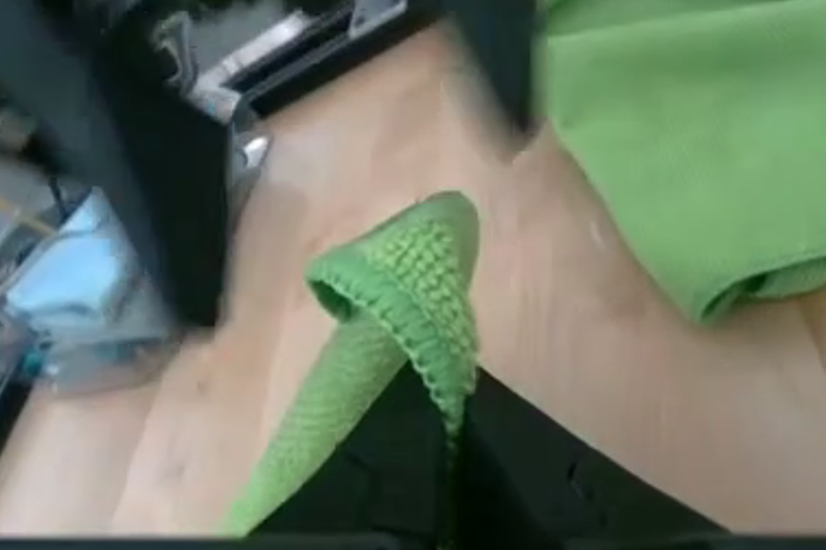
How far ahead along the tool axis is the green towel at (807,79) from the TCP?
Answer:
14.1 centimeters.
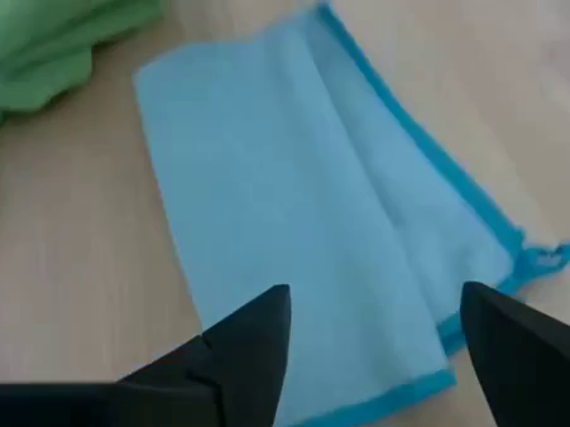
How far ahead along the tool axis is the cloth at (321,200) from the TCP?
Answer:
8.1 centimeters.
